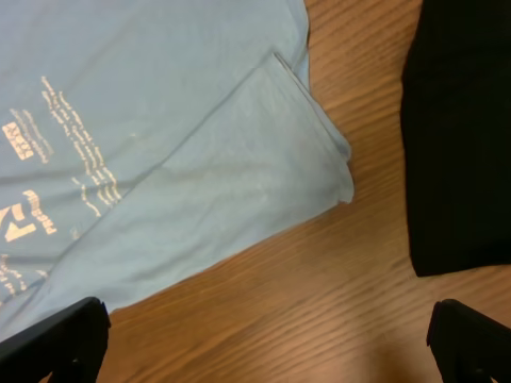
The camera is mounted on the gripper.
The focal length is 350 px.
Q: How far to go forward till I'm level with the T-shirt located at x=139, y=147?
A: 26.4 cm
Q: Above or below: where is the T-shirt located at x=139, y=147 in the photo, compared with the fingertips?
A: Above
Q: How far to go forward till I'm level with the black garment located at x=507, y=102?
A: 22.9 cm
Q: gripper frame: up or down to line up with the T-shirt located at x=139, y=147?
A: Down
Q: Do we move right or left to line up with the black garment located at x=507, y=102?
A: Right
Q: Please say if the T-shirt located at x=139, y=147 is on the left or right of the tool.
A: Left
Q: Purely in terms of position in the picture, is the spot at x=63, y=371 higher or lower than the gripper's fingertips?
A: Lower
